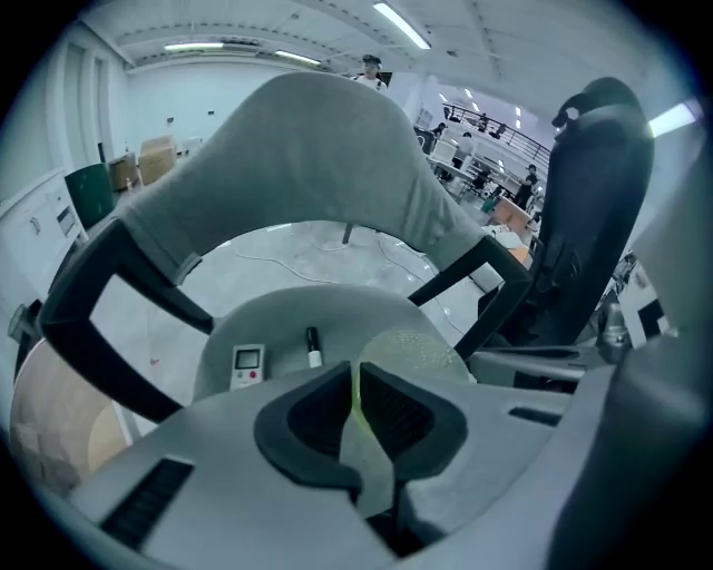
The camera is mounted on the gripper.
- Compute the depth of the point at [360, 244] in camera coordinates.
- 49.2 inches.
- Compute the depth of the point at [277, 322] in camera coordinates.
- 9.8 inches.
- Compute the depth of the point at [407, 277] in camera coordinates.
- 44.2 inches.
